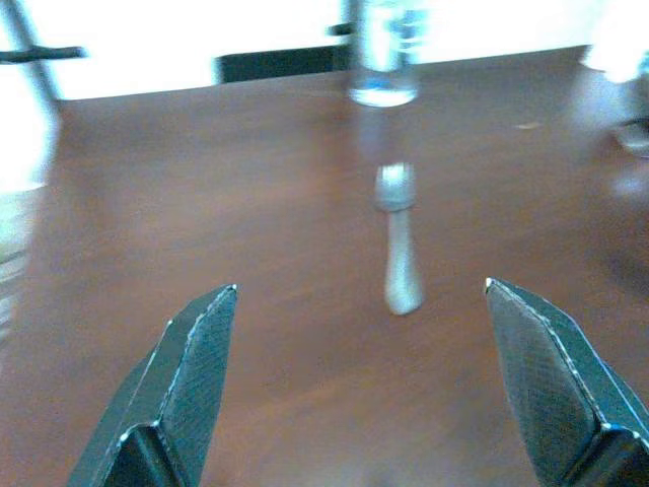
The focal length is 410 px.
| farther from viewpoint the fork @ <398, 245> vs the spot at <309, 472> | The fork @ <398, 245>. |
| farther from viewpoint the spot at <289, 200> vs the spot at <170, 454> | The spot at <289, 200>. |
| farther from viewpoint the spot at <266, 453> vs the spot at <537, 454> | The spot at <266, 453>. |
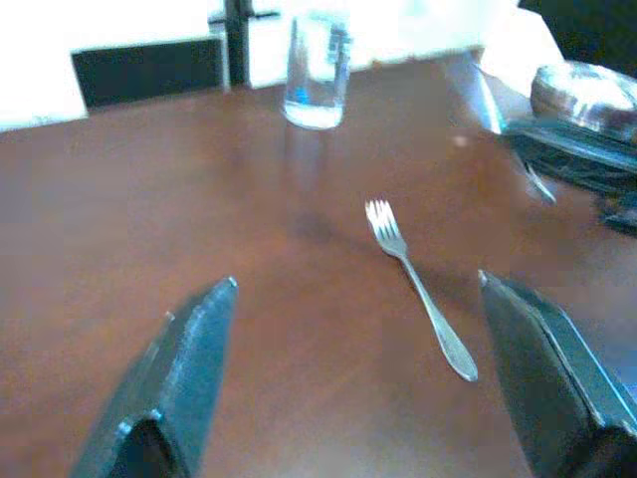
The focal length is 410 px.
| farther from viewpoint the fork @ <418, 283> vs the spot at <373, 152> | The spot at <373, 152>. |
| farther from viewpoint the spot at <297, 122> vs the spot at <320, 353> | The spot at <297, 122>. |
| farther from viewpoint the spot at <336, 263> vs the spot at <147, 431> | The spot at <336, 263>. |
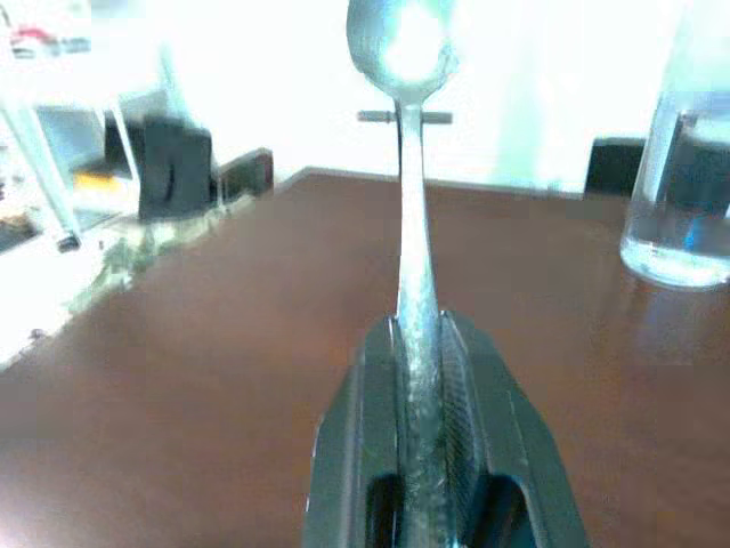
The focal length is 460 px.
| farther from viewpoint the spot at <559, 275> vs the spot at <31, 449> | The spot at <559, 275>. |
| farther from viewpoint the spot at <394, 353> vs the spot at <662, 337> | The spot at <662, 337>. |
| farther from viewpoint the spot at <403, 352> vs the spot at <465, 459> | The spot at <403, 352>. |
